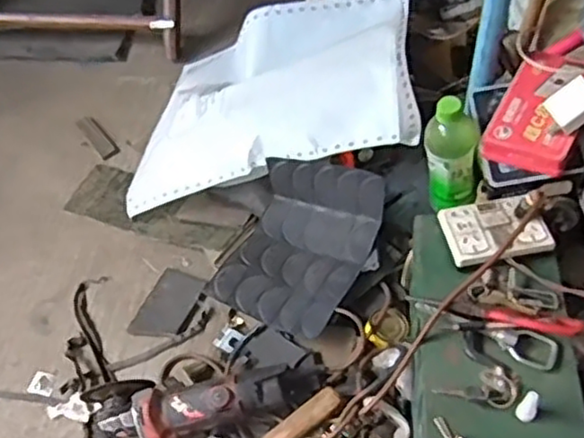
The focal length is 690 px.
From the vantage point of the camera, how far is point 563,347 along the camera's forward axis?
715mm

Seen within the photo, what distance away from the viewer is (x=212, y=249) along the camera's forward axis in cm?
99.9

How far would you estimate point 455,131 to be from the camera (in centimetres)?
87.5

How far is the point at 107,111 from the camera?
119.5 centimetres

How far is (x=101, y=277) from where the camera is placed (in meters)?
0.99

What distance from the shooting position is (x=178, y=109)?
1.09 m

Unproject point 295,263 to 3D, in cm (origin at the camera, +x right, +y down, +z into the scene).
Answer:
(0.3, 6.3, 93.5)

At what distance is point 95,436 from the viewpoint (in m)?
0.83

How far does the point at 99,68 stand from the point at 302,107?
48.5 cm

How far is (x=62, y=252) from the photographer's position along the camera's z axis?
1030 mm

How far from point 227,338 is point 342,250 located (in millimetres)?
193

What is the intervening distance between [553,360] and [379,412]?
0.660ft

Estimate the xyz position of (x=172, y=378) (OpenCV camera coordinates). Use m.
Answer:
(-0.156, 0.209, 0.878)

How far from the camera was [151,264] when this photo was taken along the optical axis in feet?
3.31

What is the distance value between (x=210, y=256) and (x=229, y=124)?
0.19 meters

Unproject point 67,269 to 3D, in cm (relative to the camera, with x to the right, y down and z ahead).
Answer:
(-33.0, 7.7, 100.8)
